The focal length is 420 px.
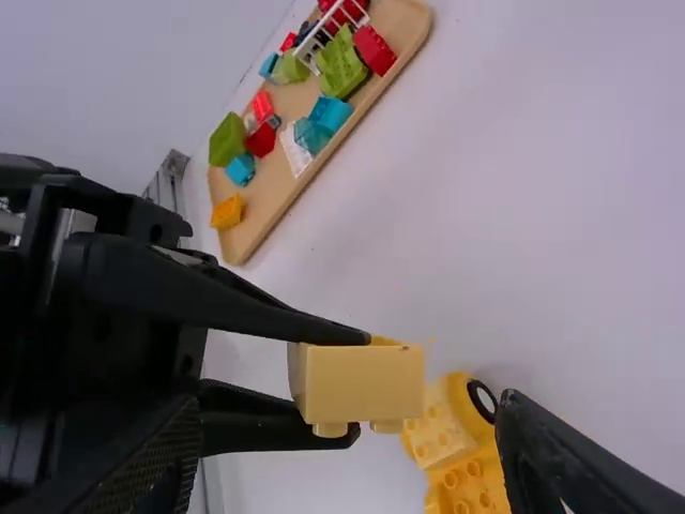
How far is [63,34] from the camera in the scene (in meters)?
0.63

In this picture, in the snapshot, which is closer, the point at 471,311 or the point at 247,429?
the point at 247,429

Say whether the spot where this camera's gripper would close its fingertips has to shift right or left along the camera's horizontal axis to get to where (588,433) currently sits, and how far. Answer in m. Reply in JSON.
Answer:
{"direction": "right", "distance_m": 0.128}

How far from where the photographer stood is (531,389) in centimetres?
24.7

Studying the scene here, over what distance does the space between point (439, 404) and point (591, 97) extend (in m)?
0.22

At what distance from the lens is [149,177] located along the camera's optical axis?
0.83m

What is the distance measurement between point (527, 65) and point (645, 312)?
0.21 metres

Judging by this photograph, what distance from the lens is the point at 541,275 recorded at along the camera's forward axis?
0.27m

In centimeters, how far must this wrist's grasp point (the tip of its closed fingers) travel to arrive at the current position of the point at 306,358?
1.9

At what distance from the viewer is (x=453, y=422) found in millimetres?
234

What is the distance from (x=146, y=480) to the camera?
0.232 ft

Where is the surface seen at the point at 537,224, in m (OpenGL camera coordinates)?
(0.128, 0.025, -0.277)

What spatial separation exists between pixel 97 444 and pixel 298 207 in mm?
396

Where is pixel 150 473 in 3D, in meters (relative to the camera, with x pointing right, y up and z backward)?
(-0.034, -0.037, -0.072)

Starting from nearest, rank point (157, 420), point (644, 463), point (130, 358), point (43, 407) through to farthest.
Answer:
point (157, 420) → point (43, 407) → point (130, 358) → point (644, 463)

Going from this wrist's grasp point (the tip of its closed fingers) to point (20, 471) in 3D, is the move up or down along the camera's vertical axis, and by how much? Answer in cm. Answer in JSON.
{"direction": "down", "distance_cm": 2.0}

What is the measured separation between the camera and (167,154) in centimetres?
80.8

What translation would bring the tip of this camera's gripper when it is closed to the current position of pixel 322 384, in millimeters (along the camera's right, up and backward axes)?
(-6, 4, -11)

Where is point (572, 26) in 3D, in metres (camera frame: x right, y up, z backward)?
(0.168, 0.173, -0.306)

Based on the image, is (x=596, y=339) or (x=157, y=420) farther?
(x=596, y=339)

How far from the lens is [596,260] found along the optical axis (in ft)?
0.80

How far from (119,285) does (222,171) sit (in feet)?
1.94

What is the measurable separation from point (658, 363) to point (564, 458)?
19.0 centimetres

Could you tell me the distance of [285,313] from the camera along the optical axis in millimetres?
119

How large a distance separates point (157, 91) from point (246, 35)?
0.595 feet

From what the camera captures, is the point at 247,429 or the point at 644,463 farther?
the point at 644,463

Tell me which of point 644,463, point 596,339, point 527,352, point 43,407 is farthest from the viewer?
point 527,352
